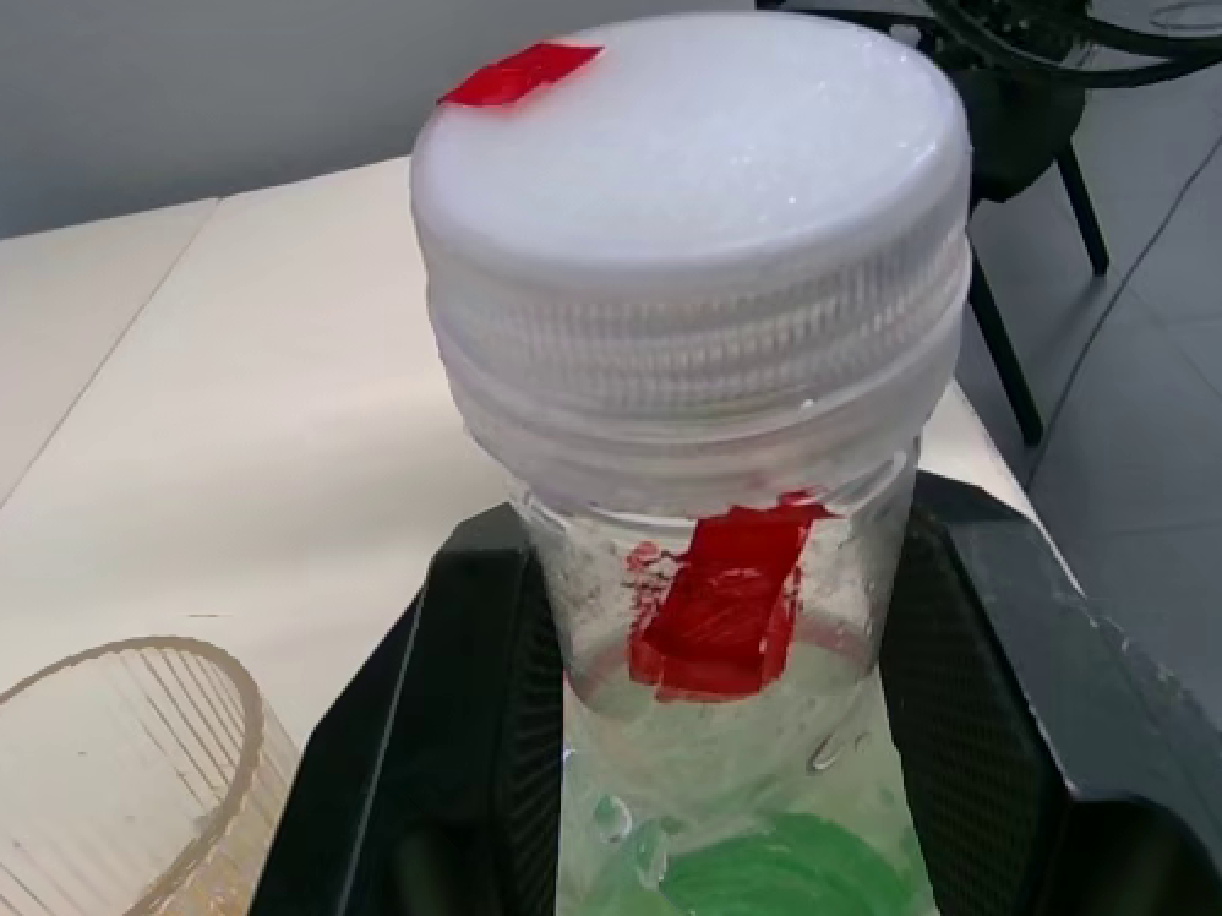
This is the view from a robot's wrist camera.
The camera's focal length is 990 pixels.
Query: Before I do anything, I need to know how wide the white cap at pixel <699, 248> is. A rough figure will do.
Result: 3 centimeters.
Query: Give the depth of the white cap at pixel <699, 248> relative to the camera. A rough figure will do.
Result: 5 centimeters.
